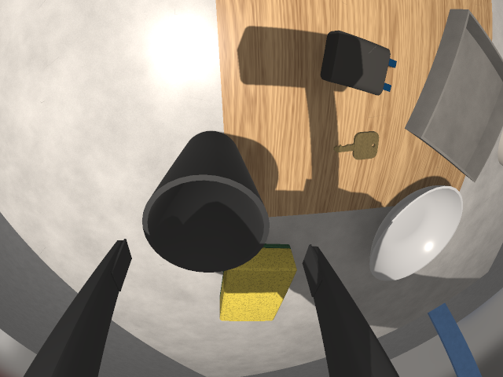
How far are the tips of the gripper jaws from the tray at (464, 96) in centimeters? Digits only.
30.6

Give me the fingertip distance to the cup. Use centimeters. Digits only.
7.6

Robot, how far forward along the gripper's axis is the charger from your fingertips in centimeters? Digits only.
9.0

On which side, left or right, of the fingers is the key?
right

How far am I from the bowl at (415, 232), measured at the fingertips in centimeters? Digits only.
30.5

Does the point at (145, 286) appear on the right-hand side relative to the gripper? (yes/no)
No

